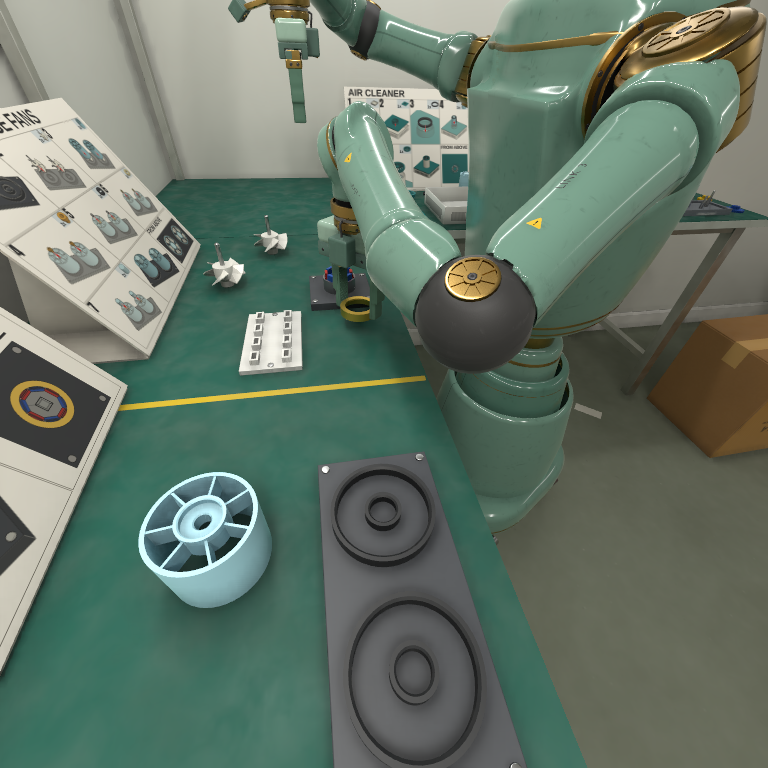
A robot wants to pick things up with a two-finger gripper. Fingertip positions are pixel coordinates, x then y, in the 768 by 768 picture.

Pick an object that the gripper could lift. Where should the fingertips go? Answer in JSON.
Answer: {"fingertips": [[353, 512], [412, 514]]}

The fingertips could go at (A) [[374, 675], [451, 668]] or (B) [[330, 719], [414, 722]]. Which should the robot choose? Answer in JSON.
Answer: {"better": "A", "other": "slips"}

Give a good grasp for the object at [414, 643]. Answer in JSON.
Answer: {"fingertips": [[377, 650], [452, 697]]}

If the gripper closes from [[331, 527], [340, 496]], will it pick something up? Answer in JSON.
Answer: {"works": false, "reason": "too_narrow"}

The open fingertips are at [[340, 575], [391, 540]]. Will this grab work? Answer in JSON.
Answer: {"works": true}

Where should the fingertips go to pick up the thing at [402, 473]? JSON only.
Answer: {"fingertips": [[414, 514], [445, 516]]}

